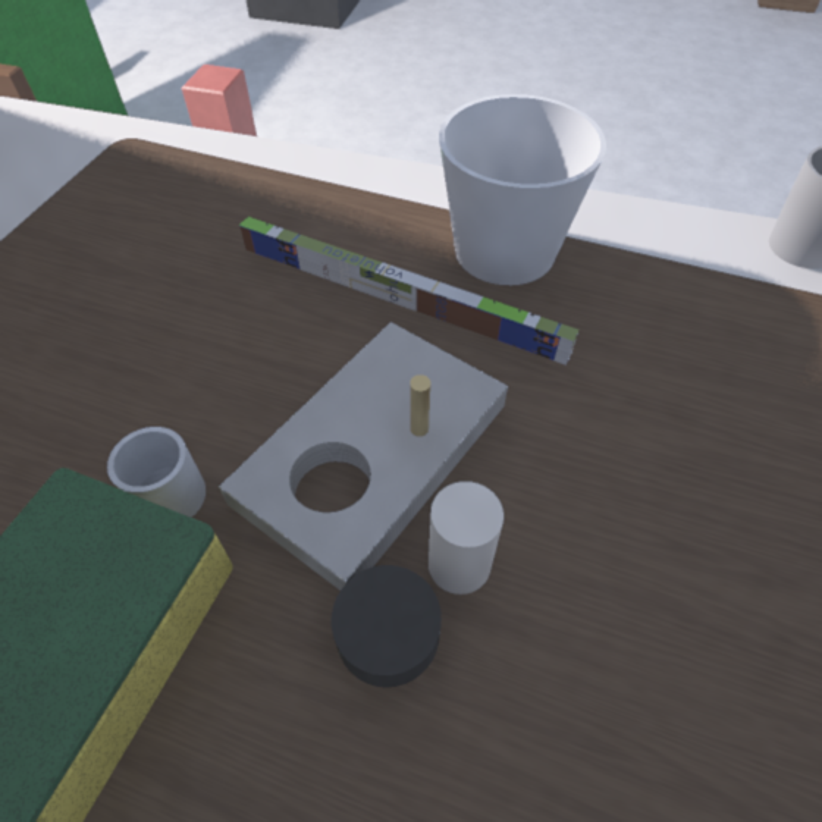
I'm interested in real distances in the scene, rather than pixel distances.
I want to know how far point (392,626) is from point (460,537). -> About 4.4cm.
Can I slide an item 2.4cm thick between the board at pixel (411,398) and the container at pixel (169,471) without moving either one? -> No.
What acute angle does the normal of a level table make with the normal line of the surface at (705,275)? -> About 1 degree.
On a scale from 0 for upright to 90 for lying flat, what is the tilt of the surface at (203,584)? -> About 0 degrees.
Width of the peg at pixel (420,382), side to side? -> About 0.9cm.
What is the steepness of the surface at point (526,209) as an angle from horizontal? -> About 80 degrees.
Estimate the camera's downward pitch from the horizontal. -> About 54 degrees.
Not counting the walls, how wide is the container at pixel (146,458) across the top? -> About 2.7cm.
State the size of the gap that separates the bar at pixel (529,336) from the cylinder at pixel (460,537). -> About 11.4cm.
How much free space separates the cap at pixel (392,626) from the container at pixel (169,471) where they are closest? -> About 8.2cm.
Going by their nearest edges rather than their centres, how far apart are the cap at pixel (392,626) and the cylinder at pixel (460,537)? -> About 0.8cm.
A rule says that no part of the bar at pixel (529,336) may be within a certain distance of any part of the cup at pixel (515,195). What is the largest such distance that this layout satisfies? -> About 2.8cm.
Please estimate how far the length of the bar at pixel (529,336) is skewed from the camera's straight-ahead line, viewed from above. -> About 63 degrees.
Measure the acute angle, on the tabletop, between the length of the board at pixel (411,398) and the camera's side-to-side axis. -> About 53 degrees.
